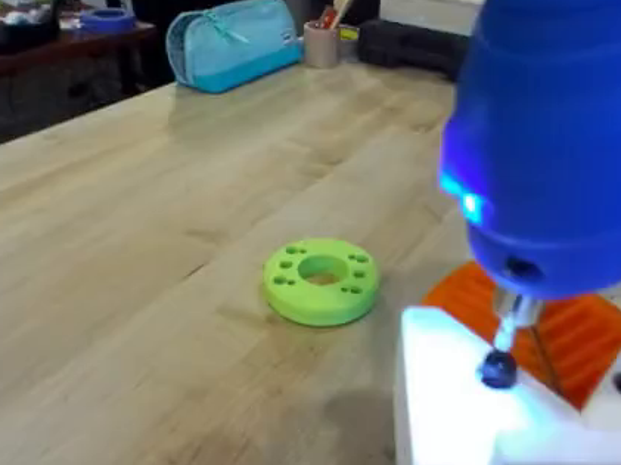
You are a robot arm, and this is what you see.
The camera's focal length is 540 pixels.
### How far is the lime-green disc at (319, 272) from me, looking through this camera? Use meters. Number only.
0.442

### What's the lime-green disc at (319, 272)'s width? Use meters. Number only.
0.088

